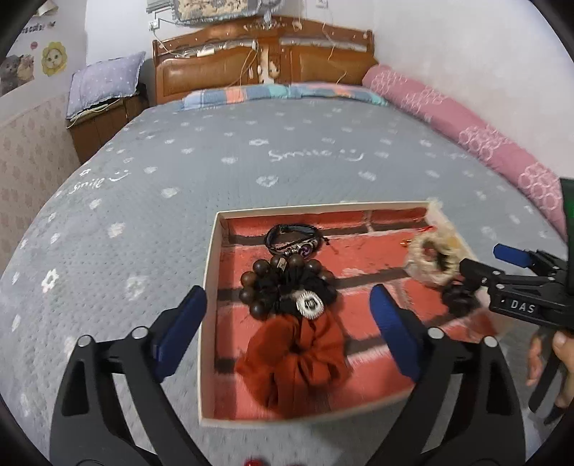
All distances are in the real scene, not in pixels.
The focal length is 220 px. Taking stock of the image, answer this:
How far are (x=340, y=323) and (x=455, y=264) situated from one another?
0.499ft

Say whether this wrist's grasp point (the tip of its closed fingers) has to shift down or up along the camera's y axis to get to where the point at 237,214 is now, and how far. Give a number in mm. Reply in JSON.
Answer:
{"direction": "up", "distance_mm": 52}

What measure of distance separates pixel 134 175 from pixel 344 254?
505 millimetres

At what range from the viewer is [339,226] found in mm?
308

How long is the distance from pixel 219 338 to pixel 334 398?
0.394 feet

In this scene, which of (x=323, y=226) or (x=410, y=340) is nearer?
(x=410, y=340)

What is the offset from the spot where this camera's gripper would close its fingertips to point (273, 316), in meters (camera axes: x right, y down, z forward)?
(-0.011, 0.038, 0.044)

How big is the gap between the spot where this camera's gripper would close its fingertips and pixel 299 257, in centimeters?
11.2

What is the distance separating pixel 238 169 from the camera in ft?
1.452

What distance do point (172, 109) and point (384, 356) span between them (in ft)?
4.650

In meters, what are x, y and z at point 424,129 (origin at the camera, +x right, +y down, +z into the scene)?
(0.664, -0.479, 0.842)

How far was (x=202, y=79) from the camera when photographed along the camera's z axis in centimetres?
123.2

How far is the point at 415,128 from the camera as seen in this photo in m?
0.820

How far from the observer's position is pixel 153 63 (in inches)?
43.69

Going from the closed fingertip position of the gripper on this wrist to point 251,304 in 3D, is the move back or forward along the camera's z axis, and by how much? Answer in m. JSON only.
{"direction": "forward", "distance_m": 0.070}

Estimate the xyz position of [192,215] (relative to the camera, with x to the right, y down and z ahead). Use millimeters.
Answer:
(-147, -19, 326)

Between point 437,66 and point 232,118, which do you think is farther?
point 437,66

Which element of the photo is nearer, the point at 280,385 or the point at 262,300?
the point at 280,385

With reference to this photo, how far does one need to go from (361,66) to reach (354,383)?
1.935 metres

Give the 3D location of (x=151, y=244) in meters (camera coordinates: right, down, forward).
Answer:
(-0.195, 0.023, 0.276)

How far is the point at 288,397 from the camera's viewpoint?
0.381 ft

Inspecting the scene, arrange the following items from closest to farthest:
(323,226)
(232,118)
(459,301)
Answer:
(459,301) → (323,226) → (232,118)

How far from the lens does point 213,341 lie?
0.180 metres

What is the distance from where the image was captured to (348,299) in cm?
22.2

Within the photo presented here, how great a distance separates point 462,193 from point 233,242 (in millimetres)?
513

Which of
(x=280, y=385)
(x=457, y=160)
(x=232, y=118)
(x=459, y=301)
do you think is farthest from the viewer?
(x=232, y=118)

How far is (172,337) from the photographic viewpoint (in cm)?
6.9
